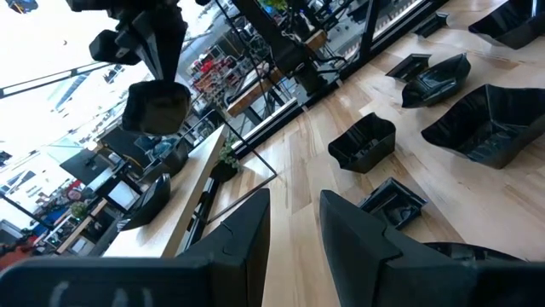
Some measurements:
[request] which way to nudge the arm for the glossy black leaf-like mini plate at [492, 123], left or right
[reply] right
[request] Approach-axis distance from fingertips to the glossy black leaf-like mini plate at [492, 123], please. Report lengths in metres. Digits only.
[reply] 0.204
